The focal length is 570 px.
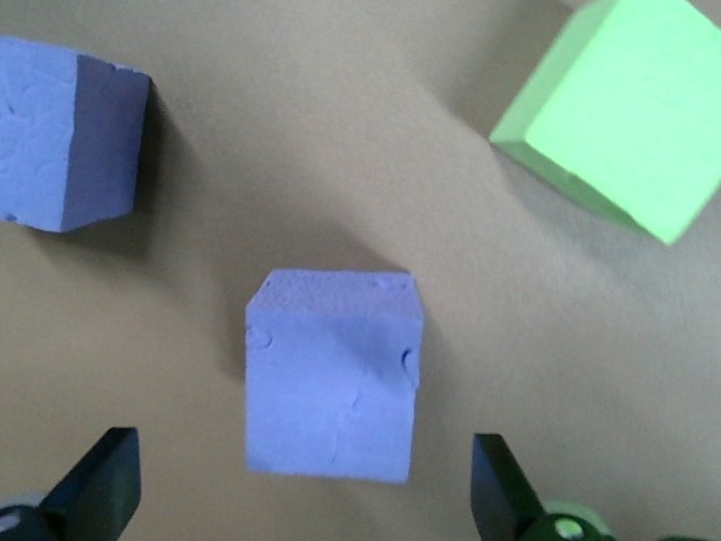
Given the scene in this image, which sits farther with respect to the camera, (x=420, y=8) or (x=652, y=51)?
(x=420, y=8)

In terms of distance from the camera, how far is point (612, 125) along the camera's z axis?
0.174m

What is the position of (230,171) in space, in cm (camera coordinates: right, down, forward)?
(-5.5, -4.2, 23.7)

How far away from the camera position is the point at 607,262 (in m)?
0.244

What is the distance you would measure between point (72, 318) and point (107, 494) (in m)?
0.146

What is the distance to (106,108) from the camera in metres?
0.198

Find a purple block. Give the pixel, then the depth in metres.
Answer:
[334, 375], 0.193 metres

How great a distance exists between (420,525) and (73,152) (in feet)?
0.728

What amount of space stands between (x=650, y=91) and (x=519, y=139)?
0.040 m

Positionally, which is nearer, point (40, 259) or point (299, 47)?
point (299, 47)

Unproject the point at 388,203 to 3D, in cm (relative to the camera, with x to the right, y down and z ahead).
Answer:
(1.2, -2.8, 23.9)

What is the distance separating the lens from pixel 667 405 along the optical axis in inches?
10.19

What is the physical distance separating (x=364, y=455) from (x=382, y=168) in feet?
0.371

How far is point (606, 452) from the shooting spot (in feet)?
0.868

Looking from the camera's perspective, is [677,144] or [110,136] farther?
[110,136]

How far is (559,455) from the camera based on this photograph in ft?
0.870

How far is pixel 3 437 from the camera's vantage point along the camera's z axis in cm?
26.8

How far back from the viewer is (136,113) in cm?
22.4
